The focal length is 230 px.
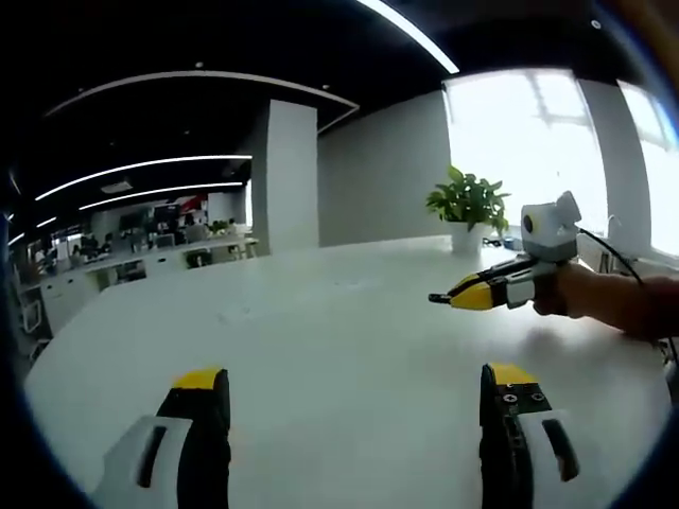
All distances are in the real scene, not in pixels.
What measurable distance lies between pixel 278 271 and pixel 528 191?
2431 mm

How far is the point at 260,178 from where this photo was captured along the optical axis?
9.825 feet

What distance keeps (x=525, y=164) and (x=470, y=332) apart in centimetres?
245.0

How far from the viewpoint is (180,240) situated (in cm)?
314.5

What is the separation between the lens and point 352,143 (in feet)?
11.068

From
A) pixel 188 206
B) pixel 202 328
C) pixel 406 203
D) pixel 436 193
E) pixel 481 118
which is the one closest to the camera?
pixel 202 328

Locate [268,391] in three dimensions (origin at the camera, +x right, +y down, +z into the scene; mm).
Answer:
(-70, 109, 164)

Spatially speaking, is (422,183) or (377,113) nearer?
(422,183)

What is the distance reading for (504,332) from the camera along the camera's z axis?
0.766 ft

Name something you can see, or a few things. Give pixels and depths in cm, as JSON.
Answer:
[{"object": "potted plant", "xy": [466, 203], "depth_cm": 78.1}, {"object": "white table", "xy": [350, 338], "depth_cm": 25.9}]

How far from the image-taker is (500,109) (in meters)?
1.622

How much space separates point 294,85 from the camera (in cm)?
223.4

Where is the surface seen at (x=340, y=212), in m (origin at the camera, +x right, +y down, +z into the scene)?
(-0.167, -0.934, 3.863)

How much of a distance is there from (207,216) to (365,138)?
13.607 feet

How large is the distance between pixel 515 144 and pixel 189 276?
9.302 ft

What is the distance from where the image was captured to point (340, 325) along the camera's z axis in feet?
0.965

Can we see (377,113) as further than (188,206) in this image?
No

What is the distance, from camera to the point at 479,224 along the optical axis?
0.795m
